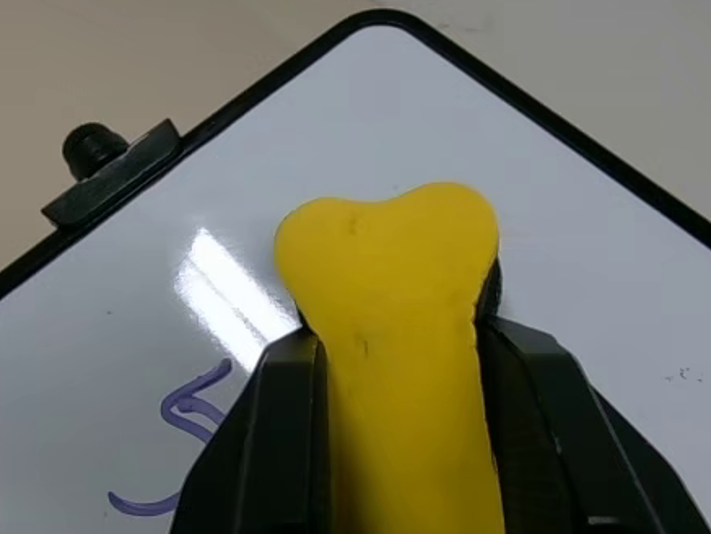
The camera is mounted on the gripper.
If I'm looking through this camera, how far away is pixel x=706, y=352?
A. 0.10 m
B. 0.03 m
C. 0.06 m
A
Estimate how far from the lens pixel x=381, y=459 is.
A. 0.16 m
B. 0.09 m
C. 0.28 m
B
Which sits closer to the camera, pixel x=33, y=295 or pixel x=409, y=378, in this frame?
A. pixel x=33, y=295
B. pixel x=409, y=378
B
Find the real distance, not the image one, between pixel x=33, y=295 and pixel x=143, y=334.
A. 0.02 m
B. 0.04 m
A
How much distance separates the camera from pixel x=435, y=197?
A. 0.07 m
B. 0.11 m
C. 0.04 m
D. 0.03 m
B
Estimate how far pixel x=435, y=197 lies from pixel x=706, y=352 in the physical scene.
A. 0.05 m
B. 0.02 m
A
